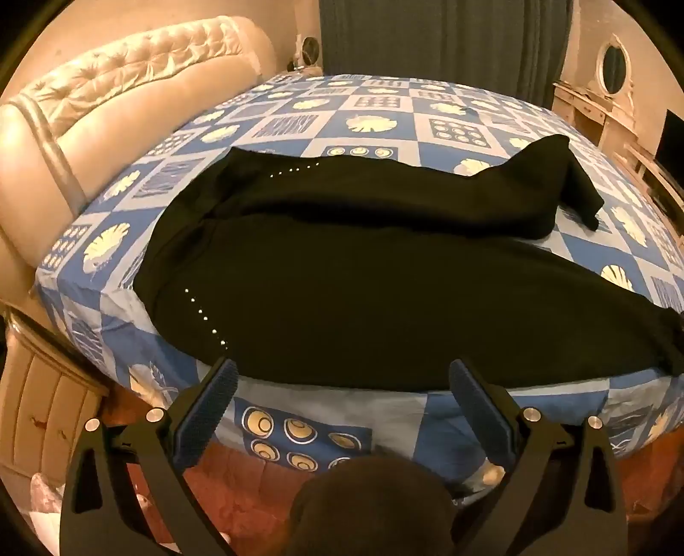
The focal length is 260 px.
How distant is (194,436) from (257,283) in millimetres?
195

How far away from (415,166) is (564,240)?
0.874 feet

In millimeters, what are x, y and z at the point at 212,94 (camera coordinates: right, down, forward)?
(-598, -854, 882)

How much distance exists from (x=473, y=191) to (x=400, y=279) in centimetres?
18.6

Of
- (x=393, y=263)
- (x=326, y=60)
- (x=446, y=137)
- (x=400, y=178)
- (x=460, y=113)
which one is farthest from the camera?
(x=326, y=60)

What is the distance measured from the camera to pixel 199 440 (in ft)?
0.216

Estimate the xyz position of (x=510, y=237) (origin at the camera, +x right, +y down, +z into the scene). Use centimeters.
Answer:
(21.6, -5.4, 28.4)

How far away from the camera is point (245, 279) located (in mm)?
254

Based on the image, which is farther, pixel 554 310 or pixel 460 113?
pixel 460 113

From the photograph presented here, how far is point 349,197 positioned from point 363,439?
0.852 feet

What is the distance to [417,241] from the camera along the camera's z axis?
0.909ft

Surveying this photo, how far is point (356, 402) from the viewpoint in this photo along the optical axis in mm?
195

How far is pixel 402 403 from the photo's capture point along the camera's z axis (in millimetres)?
187

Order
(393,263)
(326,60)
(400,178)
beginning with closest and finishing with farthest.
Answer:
(393,263) → (400,178) → (326,60)

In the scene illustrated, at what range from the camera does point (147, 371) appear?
250mm

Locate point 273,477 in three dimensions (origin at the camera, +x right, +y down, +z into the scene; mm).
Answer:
(-229, 666, 669)

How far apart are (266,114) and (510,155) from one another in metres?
0.727

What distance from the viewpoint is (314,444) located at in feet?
0.731

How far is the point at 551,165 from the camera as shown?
24.9 centimetres

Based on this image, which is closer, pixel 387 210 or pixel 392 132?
pixel 387 210

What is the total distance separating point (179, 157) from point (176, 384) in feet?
2.015

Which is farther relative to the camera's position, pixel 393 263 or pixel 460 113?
pixel 460 113

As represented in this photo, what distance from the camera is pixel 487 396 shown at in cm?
7.2
